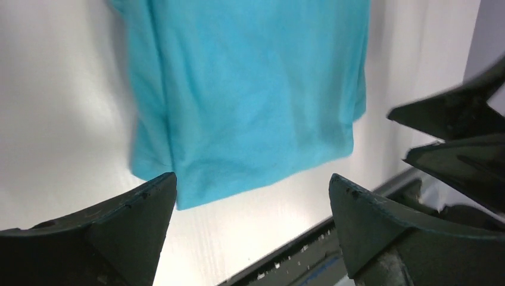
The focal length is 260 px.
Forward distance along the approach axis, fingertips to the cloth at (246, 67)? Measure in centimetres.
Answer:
10.4 centimetres
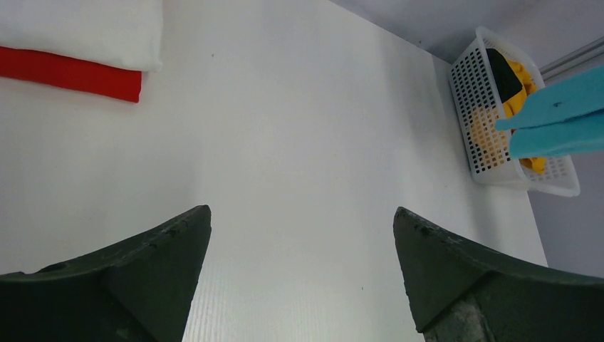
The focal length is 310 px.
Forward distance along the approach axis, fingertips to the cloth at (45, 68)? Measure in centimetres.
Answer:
16.7 centimetres
